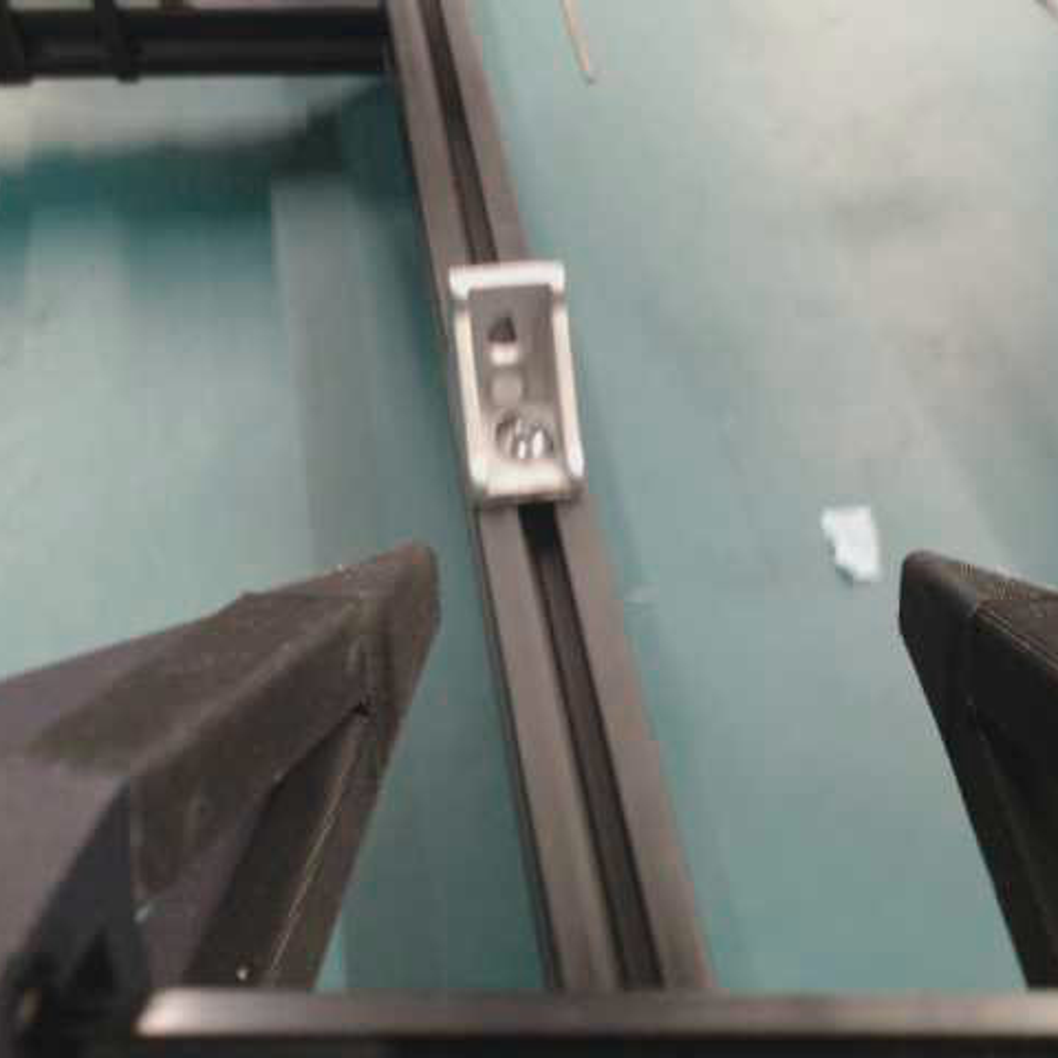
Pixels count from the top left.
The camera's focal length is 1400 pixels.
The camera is 20.6 cm above the table.
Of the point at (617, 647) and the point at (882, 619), the point at (882, 619) is lower.
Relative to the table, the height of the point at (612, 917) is 3.4 cm.
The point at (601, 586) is 3.7 cm above the table.
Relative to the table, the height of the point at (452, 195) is 3.4 cm.
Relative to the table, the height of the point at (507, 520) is 3.7 cm.
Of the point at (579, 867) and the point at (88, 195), the point at (88, 195) is lower.
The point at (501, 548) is 3.7 cm above the table.
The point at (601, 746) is 3.5 cm above the table.
